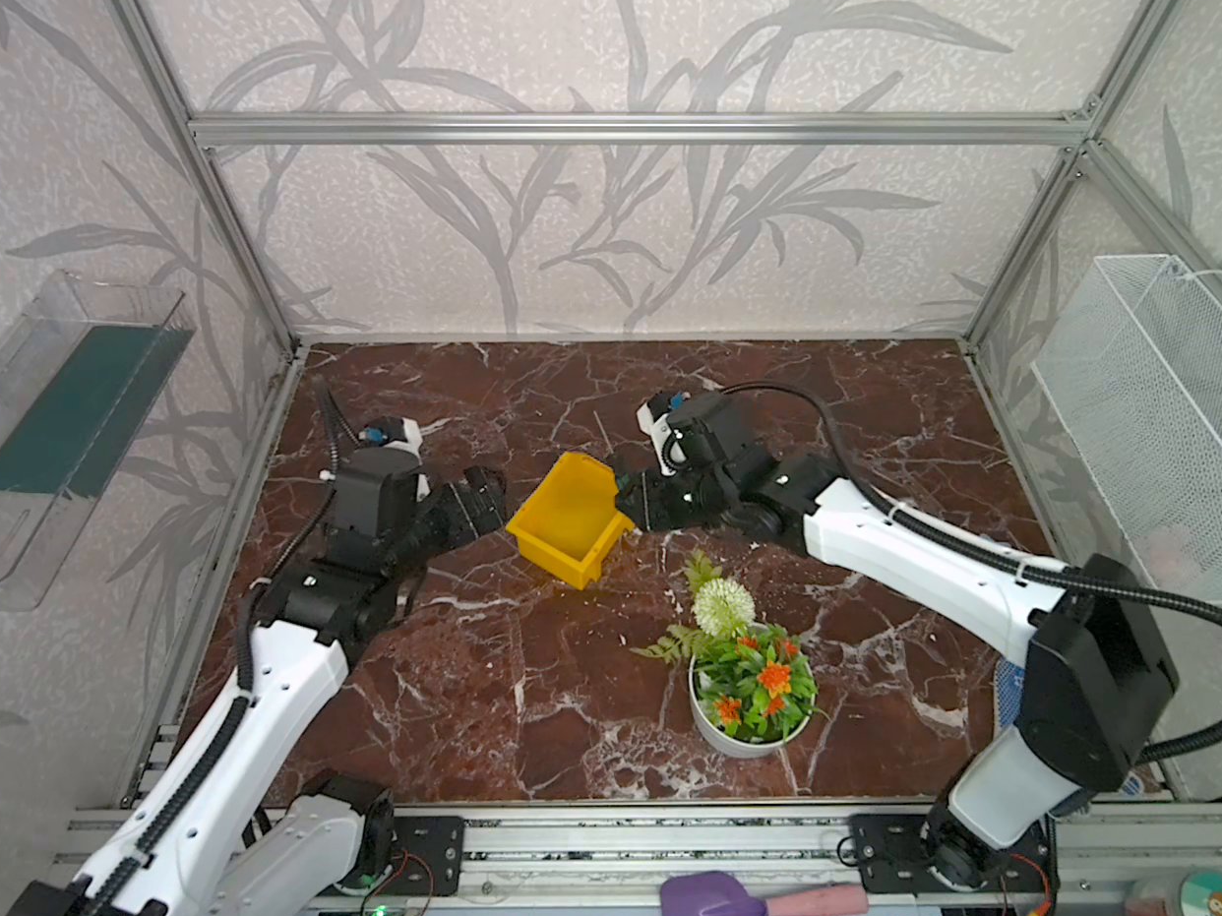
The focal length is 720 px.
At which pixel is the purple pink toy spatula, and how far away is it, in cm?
(708, 914), 70.6 cm
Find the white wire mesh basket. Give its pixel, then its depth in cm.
(1221, 476), 64.5 cm
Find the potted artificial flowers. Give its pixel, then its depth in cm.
(754, 681), 68.5 cm
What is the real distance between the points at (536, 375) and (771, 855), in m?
0.733
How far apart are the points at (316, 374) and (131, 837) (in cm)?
85.7
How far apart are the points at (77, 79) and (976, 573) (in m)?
0.998
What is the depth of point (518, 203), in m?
1.079
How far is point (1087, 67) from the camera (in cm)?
92.4
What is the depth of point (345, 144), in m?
1.005
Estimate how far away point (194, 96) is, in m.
0.937
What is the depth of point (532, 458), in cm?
109.0
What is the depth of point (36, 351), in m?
0.732
